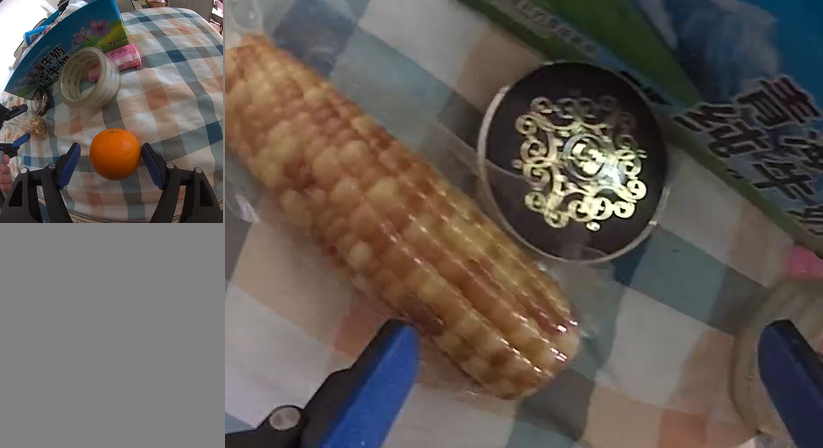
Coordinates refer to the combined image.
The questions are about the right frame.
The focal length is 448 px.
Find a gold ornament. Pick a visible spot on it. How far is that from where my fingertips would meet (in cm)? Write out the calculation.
Where the fingertips would meet: pixel (581, 311), depth ≈ 13.1 cm
Gold ornament: pixel (577, 165), depth ≈ 15.1 cm
Forward = object depth − fingertip depth = 15.1 − 13.1 = 2.0 cm
Right of the fingertips ≈ -0.1 cm
Down from the fingertips ≈ -4.5 cm
Total distance = √(forward² + right² + down²) = √(2.0² + (-0.1)² + (-4.5)²) = 4.9 cm
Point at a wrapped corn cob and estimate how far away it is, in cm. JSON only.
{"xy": [388, 223], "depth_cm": 10.9}
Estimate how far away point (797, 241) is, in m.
0.23
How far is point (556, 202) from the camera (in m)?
0.15
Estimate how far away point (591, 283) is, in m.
0.16
